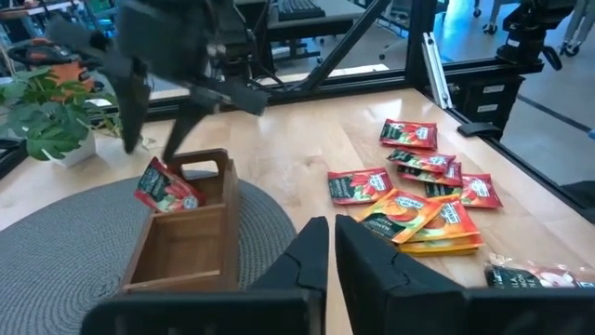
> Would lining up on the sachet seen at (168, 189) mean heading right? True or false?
False
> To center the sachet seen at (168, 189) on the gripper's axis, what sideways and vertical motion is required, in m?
0.149 m left and 0.070 m down
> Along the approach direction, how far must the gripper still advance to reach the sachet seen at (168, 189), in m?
Around 0.193 m
